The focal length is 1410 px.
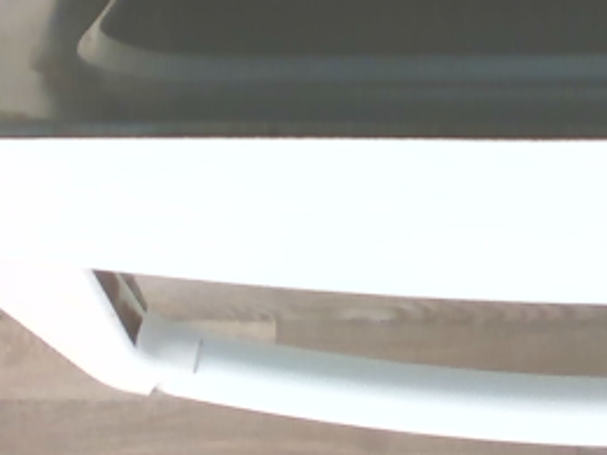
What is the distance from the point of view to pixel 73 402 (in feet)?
3.728

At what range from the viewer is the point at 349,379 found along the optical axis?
44.4 centimetres

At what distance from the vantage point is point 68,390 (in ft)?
3.731

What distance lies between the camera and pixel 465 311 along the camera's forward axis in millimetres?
1118
